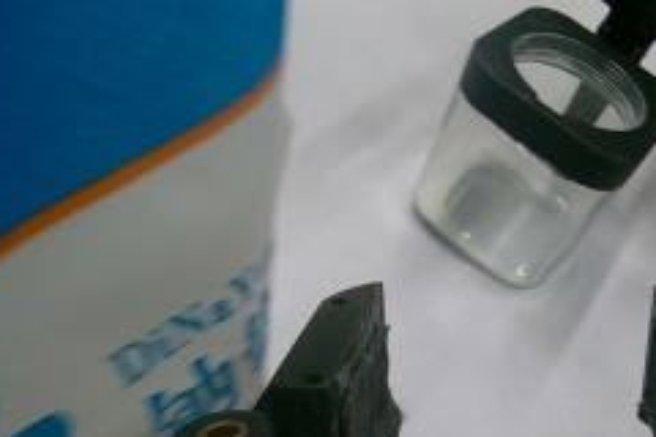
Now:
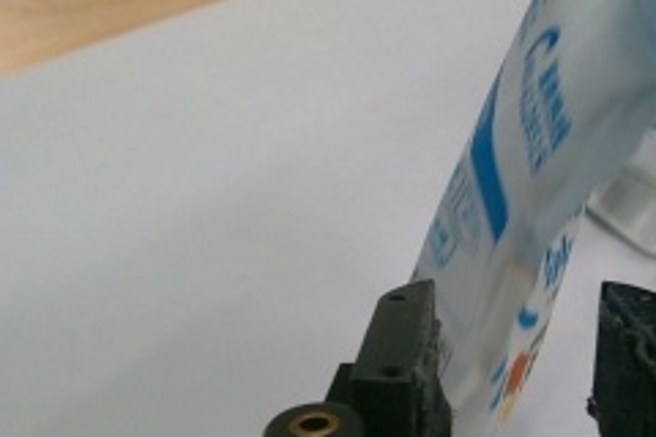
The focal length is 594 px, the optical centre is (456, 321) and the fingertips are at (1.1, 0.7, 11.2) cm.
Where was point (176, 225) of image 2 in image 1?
out of view
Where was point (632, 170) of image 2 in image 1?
[499, 171]
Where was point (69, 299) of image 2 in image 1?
out of view
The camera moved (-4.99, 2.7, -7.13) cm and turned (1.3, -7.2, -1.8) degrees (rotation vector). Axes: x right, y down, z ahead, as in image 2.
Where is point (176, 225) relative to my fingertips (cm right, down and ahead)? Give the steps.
Match in image 1: out of view, so can't triangulate
Depth ≈ 25.6 cm
Right of the camera = (x − centre x) × depth / focal length = (176 − 456) × 25.6 / 594 = -12.1 cm
Down from the camera = (y − centre y) × depth / focal length = (225 − 321) × 25.6 / 594 = -4.1 cm
Offset = (right, down, depth) − fingertips = (-12.1, -4.1, 25.6) − (1.1, 0.7, 11.2) = (-13.2, -4.8, 14.4) cm
Between the fingers? no
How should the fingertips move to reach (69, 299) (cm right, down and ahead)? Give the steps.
Match in image 1: out of view, so can't triangulate
Depth ≈ 22.3 cm
Right of the camera ≈ -14.7 cm
Down from the camera ≈ -0.8 cm
Offset = (right, down, depth) − fingertips = (-14.7, -0.8, 22.3) − (1.1, 0.7, 11.2) = (-15.8, -1.5, 11.1) cm
Between the fingers? no
